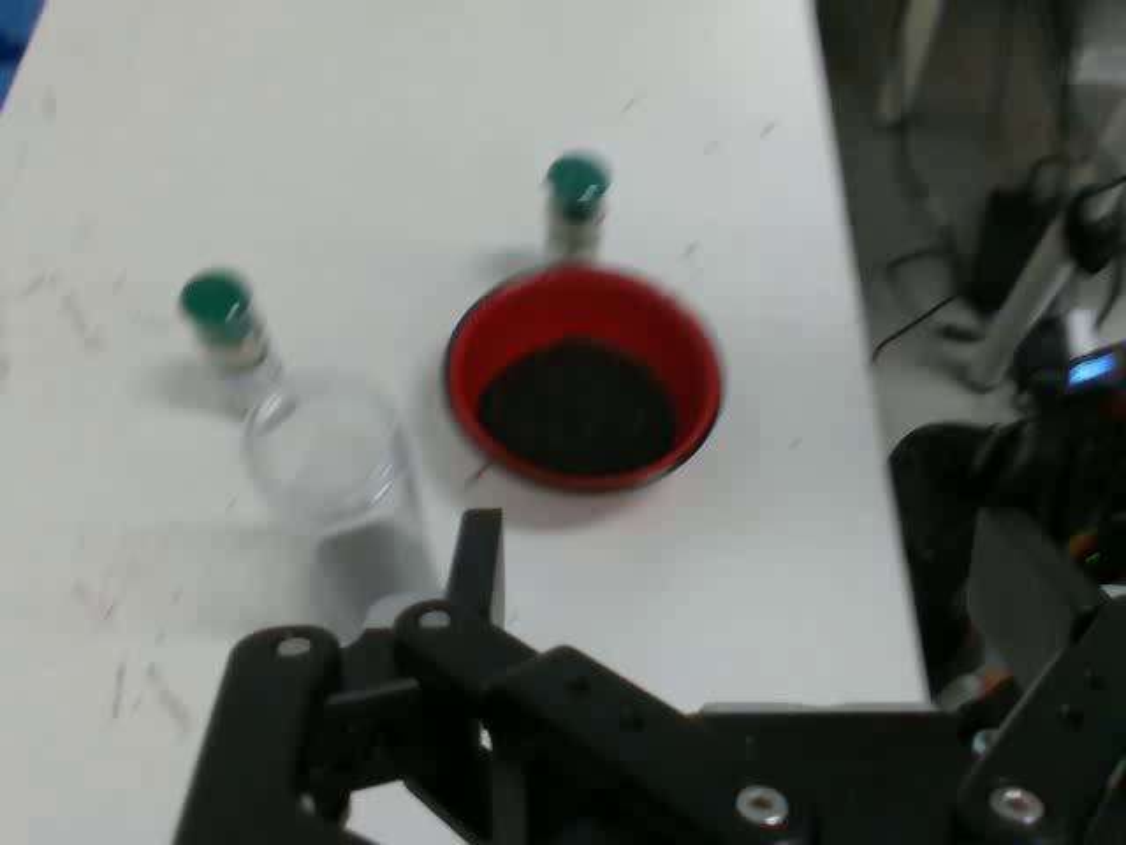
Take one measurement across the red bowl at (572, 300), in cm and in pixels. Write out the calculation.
Real span ≈ 15.0 cm
Edges: (446, 378), (720, 378)
Span in the image = 720 − 446 = 274 px
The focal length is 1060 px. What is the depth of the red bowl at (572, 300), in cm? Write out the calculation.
Depth = focal length × real span ÷ span in the image = 1060 × 15.0 ÷ 274 = 58.0 cm
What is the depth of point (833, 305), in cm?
68.0
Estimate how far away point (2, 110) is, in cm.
75.8
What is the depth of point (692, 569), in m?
0.587
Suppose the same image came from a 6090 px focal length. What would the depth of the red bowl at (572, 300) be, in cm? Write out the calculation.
Depth = focal length × real span ÷ span in the image = 6090 × 15.0 ÷ 274 = 333.4 cm
